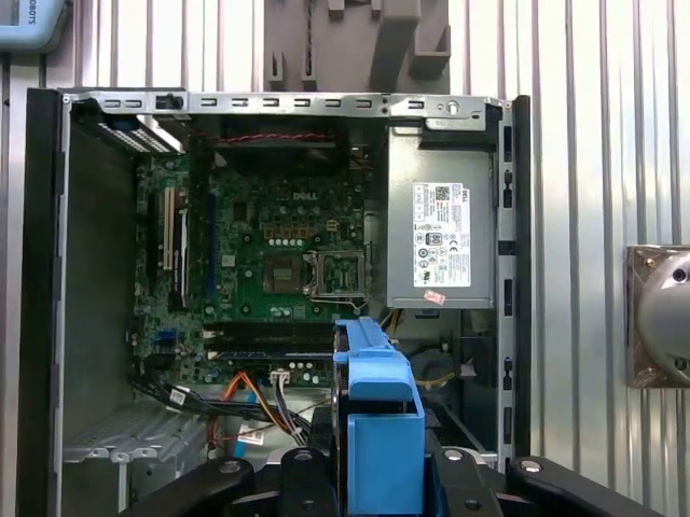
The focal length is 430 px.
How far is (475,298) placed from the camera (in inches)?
12.46

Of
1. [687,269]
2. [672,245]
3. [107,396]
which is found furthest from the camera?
[672,245]

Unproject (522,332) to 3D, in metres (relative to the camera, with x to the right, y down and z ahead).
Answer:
(0.127, 0.049, 0.302)

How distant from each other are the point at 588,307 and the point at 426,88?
0.306 metres

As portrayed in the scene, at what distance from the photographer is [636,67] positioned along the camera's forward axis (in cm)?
48.8

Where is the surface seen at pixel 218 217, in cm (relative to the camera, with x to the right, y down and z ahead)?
(-13.3, -5.0, 45.7)

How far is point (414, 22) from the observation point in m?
0.341

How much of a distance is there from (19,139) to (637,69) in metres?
0.708

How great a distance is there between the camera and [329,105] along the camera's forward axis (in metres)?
0.305

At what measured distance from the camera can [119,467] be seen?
314 millimetres

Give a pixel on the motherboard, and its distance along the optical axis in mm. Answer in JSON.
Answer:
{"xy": [281, 260], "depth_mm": 454}

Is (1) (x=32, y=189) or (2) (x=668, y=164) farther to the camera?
(2) (x=668, y=164)

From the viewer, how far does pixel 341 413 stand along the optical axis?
11.9 cm

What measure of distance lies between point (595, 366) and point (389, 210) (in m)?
0.335

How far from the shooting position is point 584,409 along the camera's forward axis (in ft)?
1.563

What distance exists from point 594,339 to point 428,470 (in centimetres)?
44.6

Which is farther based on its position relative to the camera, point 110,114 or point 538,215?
point 538,215

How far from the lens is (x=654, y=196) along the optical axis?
484mm
